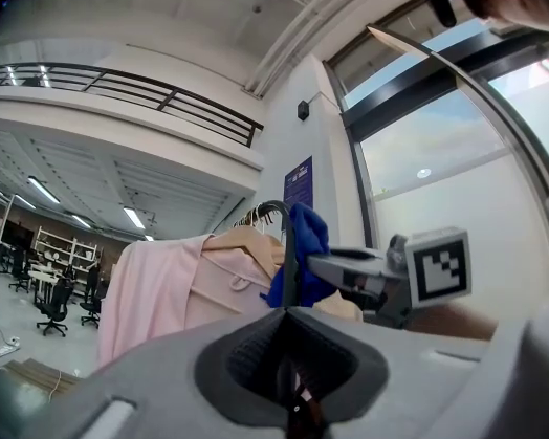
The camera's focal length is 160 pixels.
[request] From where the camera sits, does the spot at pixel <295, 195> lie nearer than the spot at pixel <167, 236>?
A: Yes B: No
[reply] A
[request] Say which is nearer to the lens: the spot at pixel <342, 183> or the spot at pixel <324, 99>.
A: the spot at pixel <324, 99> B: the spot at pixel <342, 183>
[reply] B
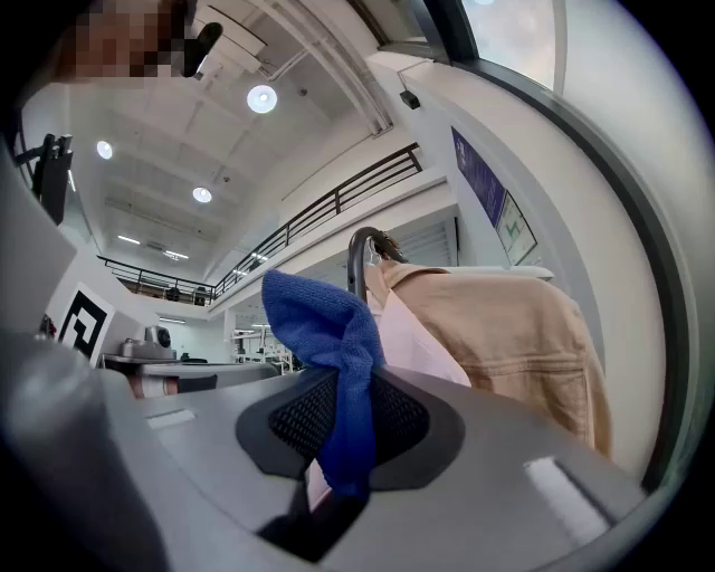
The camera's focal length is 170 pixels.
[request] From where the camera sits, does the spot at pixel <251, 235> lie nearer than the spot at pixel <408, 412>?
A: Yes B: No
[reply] B
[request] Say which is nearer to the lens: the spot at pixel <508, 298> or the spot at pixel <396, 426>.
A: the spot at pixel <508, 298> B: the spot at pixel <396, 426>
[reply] B
